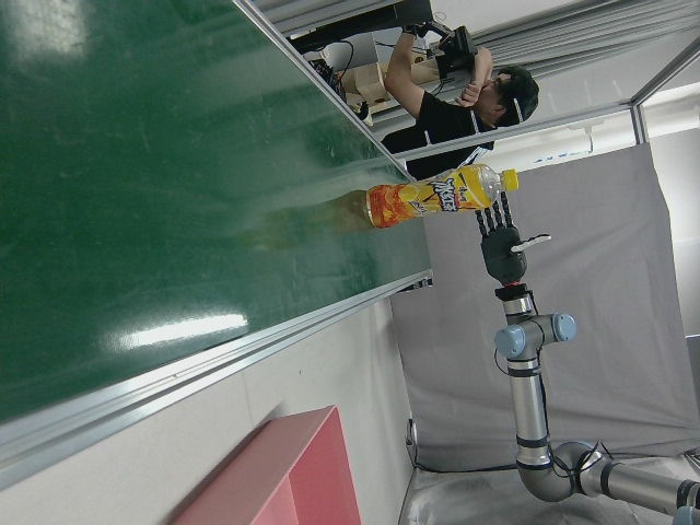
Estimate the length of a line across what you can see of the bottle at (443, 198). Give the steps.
True size ≈ 5.6 cm
Edge pixels: (439, 176), (446, 211)
Size in pixels = √((446 − 439)² + (211 − 176)²) = 36 px
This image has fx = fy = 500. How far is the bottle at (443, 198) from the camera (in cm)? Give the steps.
Depth = focal length × true size / size in pixels = 500 × 5.6 / 36 = 77.8 cm
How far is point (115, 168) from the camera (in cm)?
21.0
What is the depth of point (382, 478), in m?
1.277
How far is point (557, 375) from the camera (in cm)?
165.1
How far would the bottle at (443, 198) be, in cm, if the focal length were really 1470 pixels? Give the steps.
Depth = focal length × true size / size in pixels = 1470 × 5.6 / 36 = 228.7 cm
